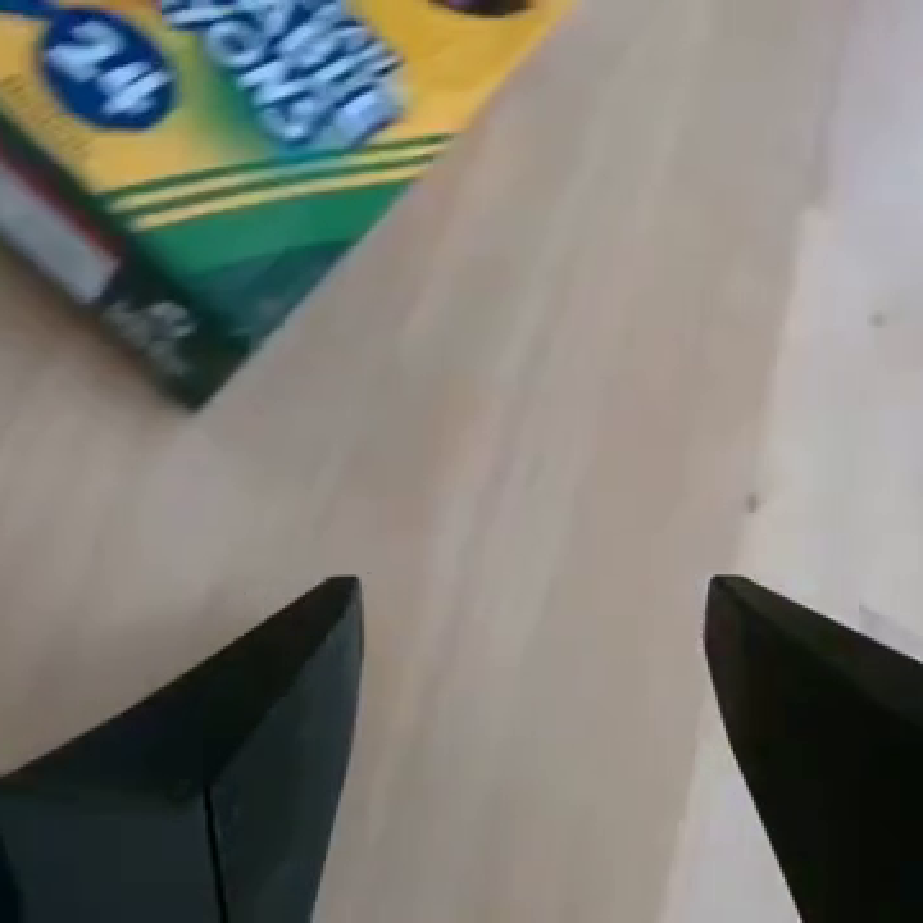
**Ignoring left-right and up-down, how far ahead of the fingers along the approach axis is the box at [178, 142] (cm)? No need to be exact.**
2 cm

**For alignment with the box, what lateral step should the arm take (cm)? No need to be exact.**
Left 5 cm

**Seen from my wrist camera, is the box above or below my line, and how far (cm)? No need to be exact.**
Up 6 cm

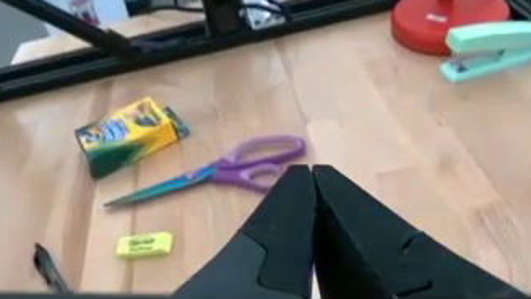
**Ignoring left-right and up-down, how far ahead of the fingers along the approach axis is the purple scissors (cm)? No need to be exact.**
38 cm

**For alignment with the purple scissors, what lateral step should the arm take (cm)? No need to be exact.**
Left 2 cm

